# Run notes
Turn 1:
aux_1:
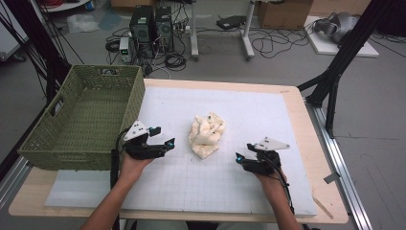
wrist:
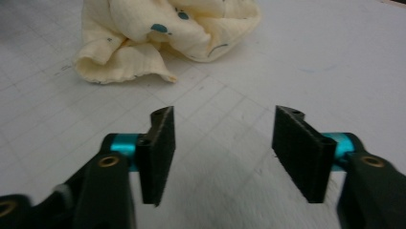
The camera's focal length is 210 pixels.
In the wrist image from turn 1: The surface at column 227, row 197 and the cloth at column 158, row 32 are 127mm apart.
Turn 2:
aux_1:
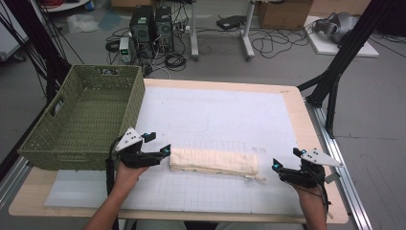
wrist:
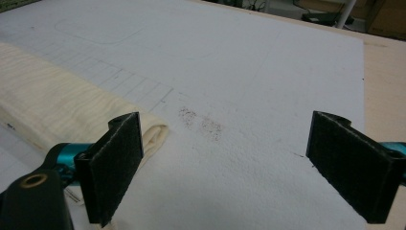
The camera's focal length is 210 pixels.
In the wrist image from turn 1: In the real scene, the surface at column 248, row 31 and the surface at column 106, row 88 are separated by 132mm, point to point.
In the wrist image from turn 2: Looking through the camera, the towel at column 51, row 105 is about 183mm away.
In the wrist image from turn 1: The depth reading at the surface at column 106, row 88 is 173mm.
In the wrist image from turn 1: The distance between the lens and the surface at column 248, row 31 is 183mm.
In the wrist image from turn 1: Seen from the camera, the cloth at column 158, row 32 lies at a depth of 159mm.
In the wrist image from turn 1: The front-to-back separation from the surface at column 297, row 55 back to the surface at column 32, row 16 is 48mm.
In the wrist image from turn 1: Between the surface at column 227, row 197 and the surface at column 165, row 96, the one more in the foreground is the surface at column 227, row 197.
